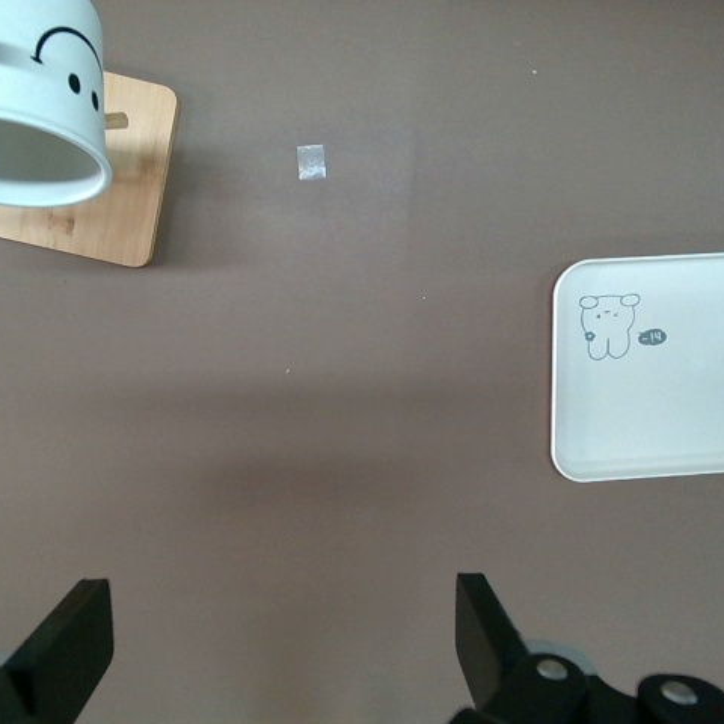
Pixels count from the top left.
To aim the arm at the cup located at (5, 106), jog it 12cm to the left and 16cm up.
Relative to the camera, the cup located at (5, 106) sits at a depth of 24cm.
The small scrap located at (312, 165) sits 44cm from the gripper's fingertips.
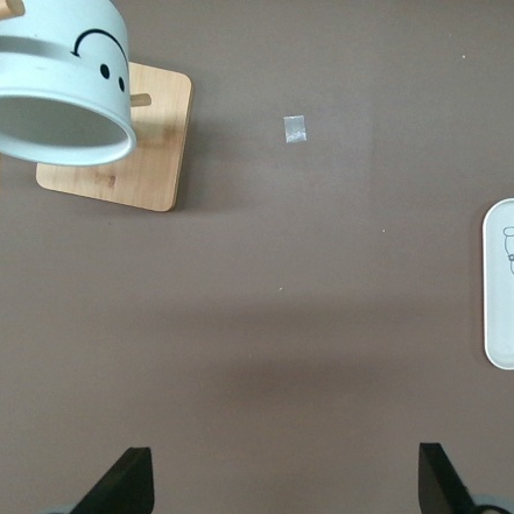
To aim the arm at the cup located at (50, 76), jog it 13cm to the left and 17cm up.
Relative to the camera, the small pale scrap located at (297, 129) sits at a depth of 54cm.
